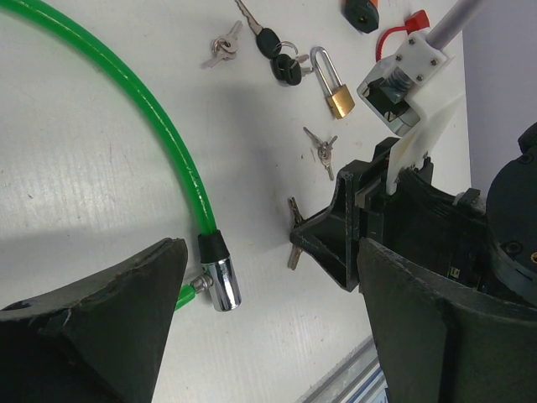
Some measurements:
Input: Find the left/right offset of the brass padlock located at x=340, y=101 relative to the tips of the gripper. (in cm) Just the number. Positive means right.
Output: 7.1
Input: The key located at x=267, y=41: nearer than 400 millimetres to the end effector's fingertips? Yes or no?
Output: yes
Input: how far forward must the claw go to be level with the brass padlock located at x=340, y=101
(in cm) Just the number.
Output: 22.0
